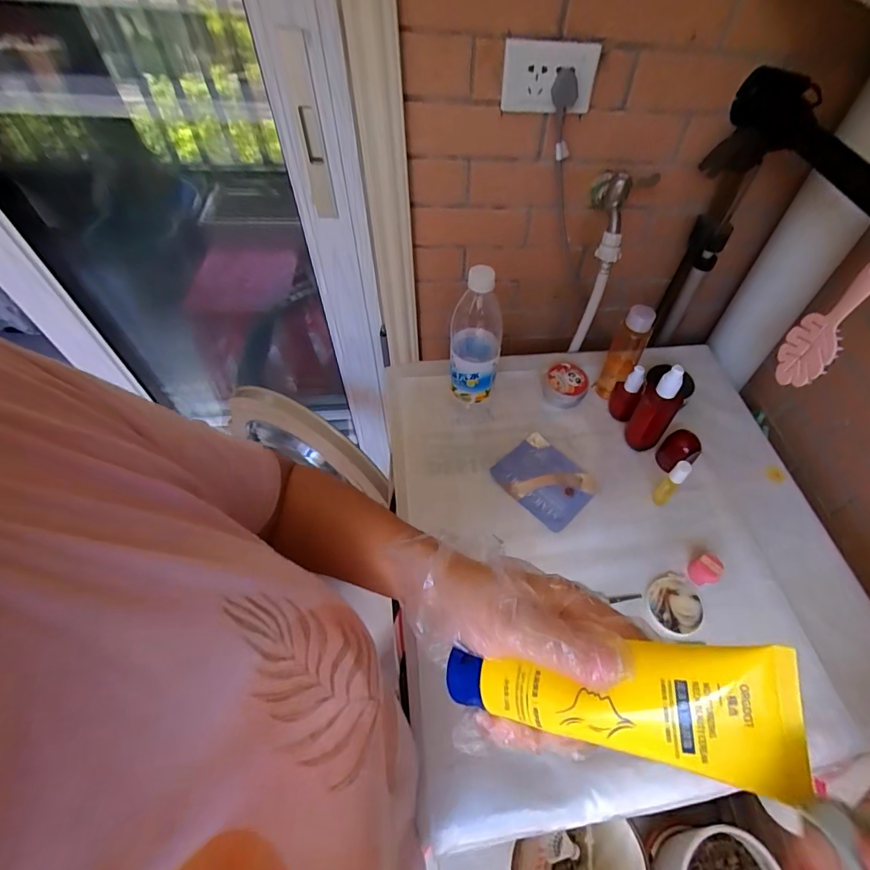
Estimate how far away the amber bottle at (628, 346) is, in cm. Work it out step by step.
Edge pixels: (646, 305), (603, 399)
Physical size ≈ 15.4 cm
Apparent size = √((646 − 603)² + (399 − 305)²) = 103 px
Focal length ≈ 450 px
Distance = focal length × physical size / apparent size = 450 × 15.4 / 103 = 67.3 cm
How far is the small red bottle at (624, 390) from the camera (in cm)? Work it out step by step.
Edge pixels: (641, 365), (614, 418)
Physical size ≈ 8.9 cm
Apparent size = √((641 − 614)² + (418 − 365)²) = 59 px
Distance = focal length × physical size / apparent size = 450 × 8.9 / 59 = 67.9 cm
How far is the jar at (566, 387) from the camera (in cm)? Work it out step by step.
Edge pixels: (542, 384), (589, 384)
Physical size ≈ 7.4 cm
Apparent size = 589 − 542 = 47 px
Distance = focal length × physical size / apparent size = 450 × 7.4 / 47 = 70.9 cm
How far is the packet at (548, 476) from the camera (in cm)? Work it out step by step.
Edge pixels: (509, 452), (578, 514)
Physical size ≈ 12.9 cm
Apparent size = √((578 − 509)² + (514 − 452)²) = 93 px
Distance = focal length × physical size / apparent size = 450 × 12.9 / 93 = 62.4 cm
